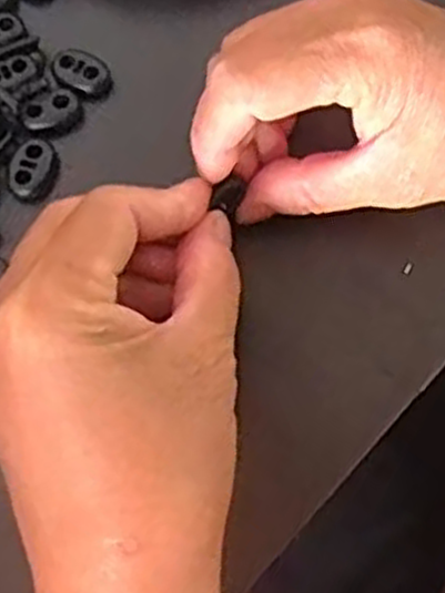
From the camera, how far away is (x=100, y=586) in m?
0.230

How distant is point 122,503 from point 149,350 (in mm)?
39

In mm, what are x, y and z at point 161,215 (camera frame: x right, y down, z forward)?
(-18, -24, 262)

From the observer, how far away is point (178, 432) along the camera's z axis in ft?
0.782

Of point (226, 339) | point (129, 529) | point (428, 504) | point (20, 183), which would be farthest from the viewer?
point (428, 504)

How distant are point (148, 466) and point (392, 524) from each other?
0.773ft

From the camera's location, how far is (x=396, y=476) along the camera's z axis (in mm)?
445

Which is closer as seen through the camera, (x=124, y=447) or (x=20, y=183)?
(x=124, y=447)

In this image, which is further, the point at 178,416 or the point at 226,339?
the point at 226,339

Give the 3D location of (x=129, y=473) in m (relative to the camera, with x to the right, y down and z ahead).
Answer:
(-0.023, 0.044, 0.232)

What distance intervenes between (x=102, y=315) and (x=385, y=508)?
0.250 meters

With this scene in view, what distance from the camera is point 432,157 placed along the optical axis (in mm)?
267

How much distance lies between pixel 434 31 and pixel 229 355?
11.5 centimetres

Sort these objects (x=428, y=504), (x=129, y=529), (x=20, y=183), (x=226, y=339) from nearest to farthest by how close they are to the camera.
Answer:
(x=129, y=529), (x=226, y=339), (x=20, y=183), (x=428, y=504)

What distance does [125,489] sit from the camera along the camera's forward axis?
231 mm

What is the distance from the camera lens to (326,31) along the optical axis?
24.7 cm

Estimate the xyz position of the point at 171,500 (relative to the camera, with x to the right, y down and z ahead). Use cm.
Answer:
(-1.2, 5.1, 23.4)

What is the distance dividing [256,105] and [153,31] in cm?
14.8

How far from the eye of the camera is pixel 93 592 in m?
0.231

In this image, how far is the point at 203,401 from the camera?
0.807 ft

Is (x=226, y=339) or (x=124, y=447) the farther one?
(x=226, y=339)

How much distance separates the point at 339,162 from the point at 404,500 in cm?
22.0

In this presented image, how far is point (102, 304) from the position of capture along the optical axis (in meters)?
0.239
